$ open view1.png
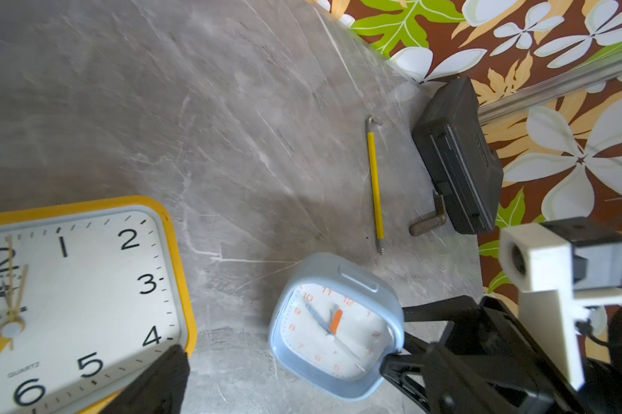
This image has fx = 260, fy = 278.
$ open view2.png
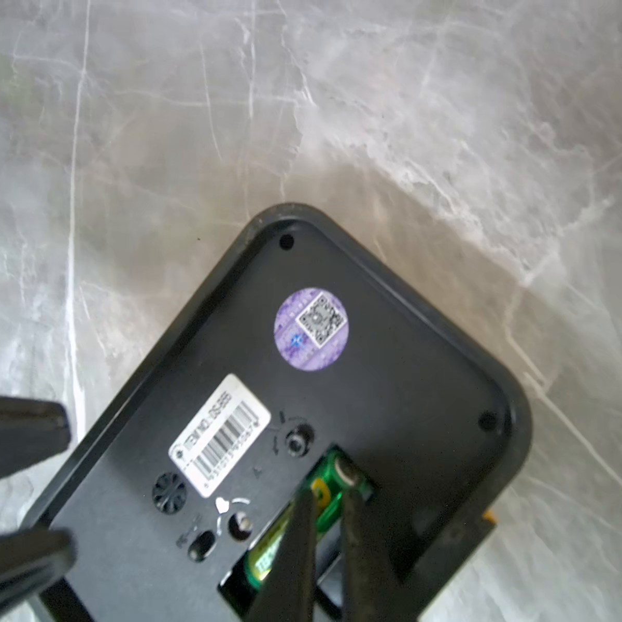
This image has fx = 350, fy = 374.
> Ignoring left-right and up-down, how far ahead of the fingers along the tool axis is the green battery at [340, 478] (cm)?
0.6
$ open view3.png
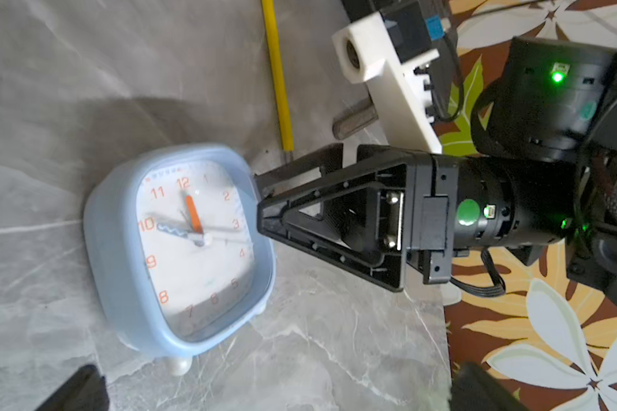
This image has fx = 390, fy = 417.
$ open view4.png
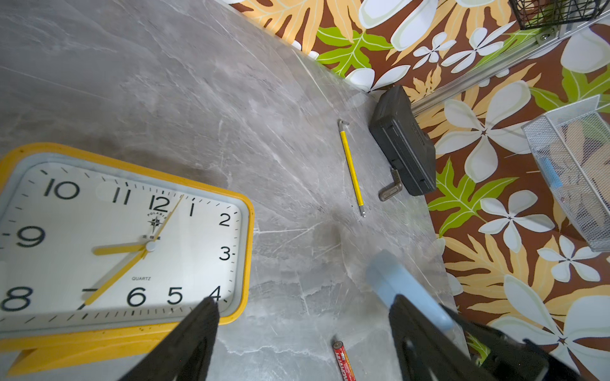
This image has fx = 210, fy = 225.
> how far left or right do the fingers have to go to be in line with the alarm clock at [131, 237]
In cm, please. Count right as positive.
-11.6
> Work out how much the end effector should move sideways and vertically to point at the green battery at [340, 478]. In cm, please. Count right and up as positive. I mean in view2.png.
(0.3, 0.4)
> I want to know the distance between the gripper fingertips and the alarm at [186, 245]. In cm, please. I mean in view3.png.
10.5
